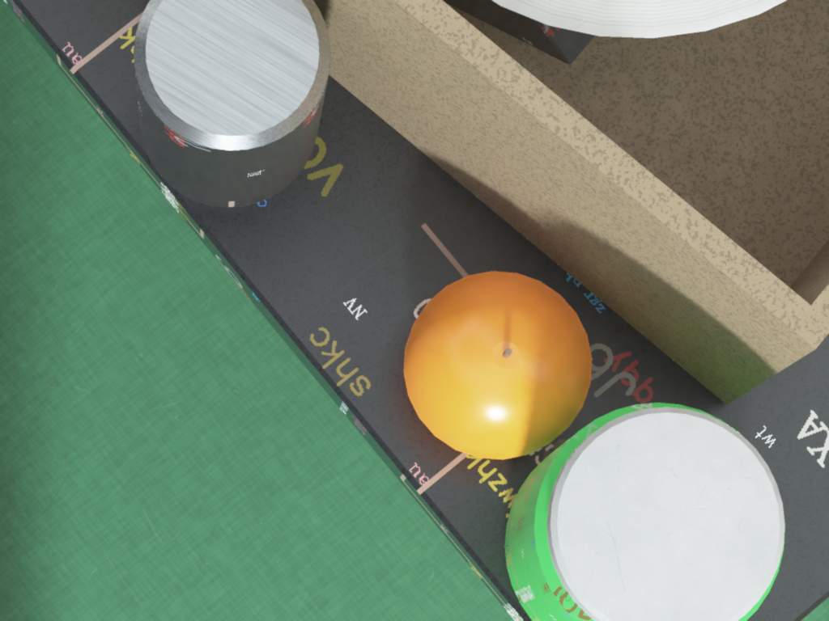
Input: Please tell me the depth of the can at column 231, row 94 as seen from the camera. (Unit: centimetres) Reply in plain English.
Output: 104.7 centimetres from the camera.
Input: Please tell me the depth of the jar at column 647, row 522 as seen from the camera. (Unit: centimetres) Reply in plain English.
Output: 103.1 centimetres from the camera.
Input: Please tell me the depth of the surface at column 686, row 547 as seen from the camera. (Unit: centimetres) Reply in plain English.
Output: 103.1 centimetres from the camera.
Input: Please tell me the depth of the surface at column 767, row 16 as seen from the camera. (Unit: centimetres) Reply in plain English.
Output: 118.6 centimetres from the camera.
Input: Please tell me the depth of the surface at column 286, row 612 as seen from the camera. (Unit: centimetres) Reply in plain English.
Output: 193.7 centimetres from the camera.
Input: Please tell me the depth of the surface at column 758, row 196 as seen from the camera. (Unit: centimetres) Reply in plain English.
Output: 117.7 centimetres from the camera.
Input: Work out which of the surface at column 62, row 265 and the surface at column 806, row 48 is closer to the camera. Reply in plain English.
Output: The surface at column 806, row 48 is in front.
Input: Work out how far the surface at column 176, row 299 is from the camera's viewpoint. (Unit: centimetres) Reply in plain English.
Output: 195.8 centimetres.
